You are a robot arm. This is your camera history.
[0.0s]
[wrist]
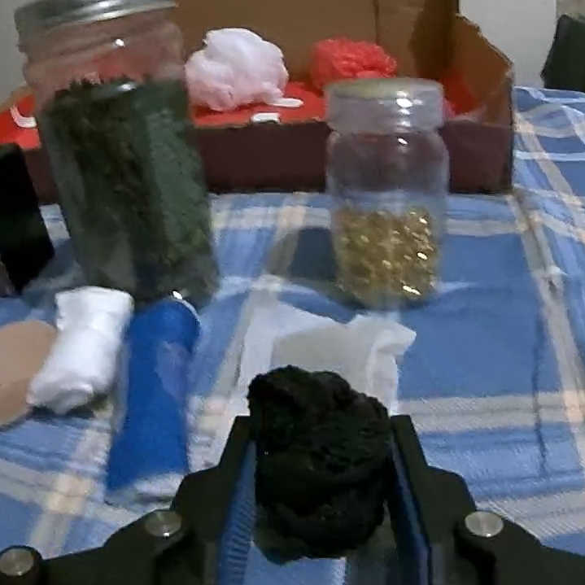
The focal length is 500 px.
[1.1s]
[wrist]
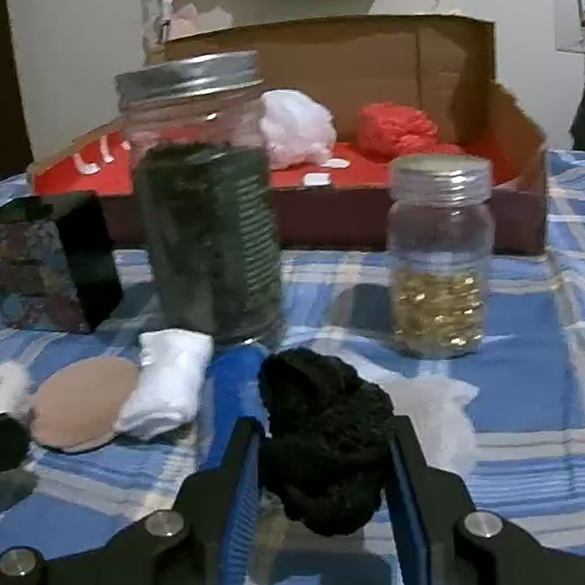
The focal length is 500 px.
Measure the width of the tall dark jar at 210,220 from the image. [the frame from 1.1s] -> 52 millimetres.
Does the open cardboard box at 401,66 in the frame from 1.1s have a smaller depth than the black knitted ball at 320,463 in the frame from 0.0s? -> No.
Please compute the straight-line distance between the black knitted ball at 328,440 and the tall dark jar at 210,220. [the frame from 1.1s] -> 107 millimetres.
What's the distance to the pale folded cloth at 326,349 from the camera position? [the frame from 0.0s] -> 161 millimetres.
